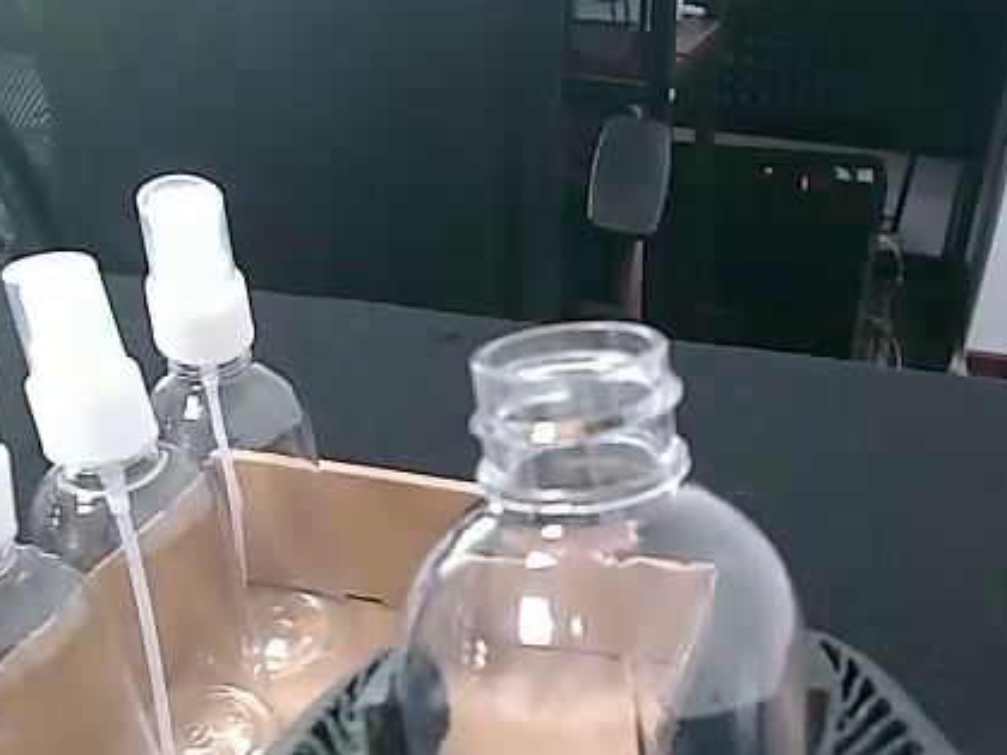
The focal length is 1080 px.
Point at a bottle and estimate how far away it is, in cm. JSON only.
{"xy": [610, 645], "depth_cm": 11.0}
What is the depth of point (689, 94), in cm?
132.6
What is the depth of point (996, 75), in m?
1.63
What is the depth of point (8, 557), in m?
0.21
